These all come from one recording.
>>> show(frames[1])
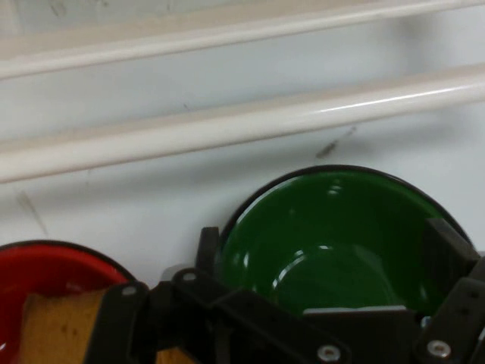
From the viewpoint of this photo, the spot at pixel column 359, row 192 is 270 millimetres away.
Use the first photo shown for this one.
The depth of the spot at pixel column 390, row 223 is 276 millimetres.
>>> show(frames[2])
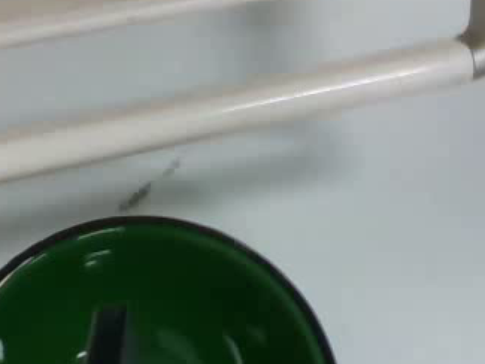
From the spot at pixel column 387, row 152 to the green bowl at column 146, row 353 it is 162 millimetres.
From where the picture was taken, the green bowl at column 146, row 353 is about 386 millimetres away.
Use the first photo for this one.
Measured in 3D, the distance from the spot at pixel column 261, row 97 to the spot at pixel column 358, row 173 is 103 millimetres.
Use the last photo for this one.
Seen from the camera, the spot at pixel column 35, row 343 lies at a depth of 364 millimetres.
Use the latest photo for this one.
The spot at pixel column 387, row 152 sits 461 millimetres from the camera.
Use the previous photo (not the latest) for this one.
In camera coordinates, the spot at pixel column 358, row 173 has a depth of 265 millimetres.
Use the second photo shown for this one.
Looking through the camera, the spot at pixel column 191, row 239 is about 376 millimetres away.
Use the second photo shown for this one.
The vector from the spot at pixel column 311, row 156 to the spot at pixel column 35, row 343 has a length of 168 millimetres.
